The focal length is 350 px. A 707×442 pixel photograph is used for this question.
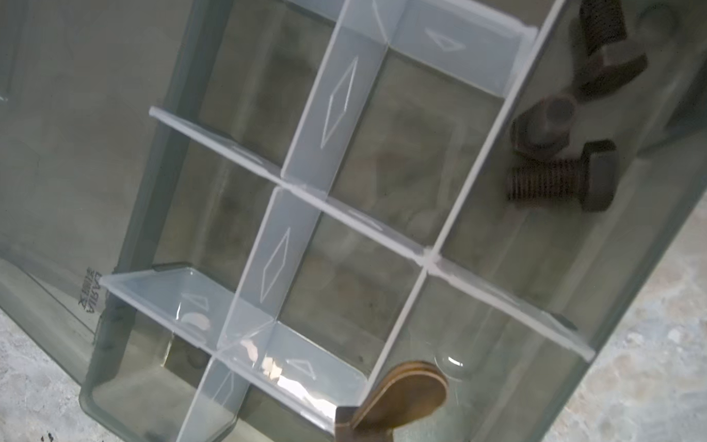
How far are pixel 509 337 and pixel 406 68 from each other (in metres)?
0.13

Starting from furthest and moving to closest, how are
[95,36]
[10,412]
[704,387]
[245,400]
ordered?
[10,412] → [95,36] → [245,400] → [704,387]

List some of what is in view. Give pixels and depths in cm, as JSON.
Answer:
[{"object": "brass wing nut", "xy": [390, 405], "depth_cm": 8.6}]

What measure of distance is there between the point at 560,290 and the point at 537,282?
1.1cm

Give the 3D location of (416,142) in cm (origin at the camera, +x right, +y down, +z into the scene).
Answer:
(3.1, -3.4, 17.6)

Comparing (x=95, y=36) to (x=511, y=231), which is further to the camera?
(x=95, y=36)

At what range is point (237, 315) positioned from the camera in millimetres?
149

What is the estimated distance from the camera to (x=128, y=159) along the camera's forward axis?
232 millimetres

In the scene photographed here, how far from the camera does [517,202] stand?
16.3 centimetres

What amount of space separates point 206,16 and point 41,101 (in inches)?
6.63

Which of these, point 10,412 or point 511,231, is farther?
point 10,412

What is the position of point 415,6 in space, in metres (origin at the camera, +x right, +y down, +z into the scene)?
(0.022, -0.069, 0.134)

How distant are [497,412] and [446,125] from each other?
0.14m

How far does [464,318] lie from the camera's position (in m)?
0.17

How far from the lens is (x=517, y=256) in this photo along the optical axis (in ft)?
0.54

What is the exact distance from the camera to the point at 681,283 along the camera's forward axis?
14.6cm

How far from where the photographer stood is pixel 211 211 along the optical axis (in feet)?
0.70

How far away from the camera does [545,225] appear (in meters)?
0.16
